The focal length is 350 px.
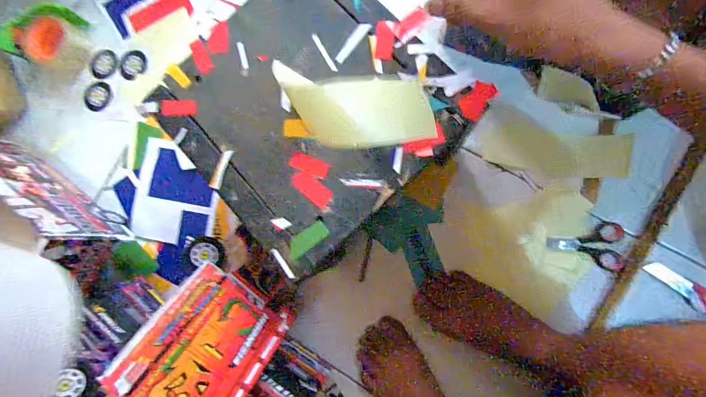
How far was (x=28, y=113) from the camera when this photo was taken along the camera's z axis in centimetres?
63.6

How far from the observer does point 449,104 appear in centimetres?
35.5

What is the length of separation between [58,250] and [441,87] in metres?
0.497

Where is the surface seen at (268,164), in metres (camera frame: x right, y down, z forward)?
(-0.091, -0.037, 0.379)

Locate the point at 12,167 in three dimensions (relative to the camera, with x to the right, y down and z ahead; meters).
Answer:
(-0.502, -0.046, 0.516)

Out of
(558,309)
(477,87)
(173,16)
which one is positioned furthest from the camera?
(173,16)

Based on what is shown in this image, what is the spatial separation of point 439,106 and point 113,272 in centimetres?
49.8

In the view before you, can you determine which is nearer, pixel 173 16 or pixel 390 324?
pixel 390 324

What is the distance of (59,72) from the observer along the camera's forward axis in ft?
2.052

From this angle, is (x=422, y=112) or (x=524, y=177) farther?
(x=524, y=177)

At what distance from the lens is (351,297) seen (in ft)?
1.836

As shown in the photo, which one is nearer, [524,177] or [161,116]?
[161,116]

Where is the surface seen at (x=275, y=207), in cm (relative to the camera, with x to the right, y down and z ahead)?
(-8.3, 1.0, 37.4)

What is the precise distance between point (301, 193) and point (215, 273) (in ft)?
0.526

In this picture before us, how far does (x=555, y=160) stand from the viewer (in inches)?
20.43

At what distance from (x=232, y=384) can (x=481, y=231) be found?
397mm

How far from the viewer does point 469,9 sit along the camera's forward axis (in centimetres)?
29.7

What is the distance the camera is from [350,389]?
542mm

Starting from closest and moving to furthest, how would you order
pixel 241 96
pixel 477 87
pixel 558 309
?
pixel 477 87, pixel 241 96, pixel 558 309

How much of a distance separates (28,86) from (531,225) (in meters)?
0.904

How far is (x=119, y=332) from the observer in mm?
486

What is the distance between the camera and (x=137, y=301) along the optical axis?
1.714ft

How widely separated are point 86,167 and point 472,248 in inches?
26.69
